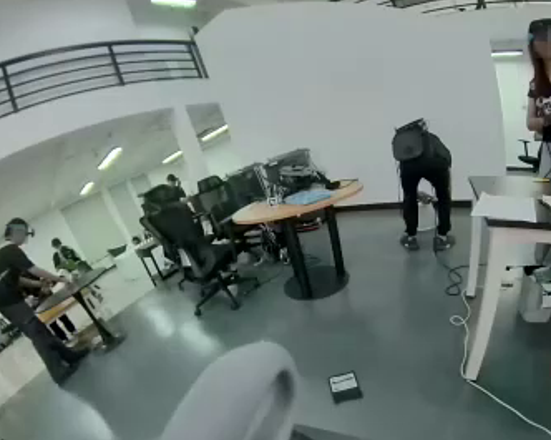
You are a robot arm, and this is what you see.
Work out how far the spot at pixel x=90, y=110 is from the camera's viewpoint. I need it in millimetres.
3039 mm

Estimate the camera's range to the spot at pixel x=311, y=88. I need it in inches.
149.0 in

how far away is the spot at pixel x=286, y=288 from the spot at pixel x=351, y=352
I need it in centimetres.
103.9 cm

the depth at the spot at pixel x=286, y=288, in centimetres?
225.6 cm

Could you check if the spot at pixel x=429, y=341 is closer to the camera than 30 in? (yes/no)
no

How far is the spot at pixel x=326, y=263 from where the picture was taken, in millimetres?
2548 mm

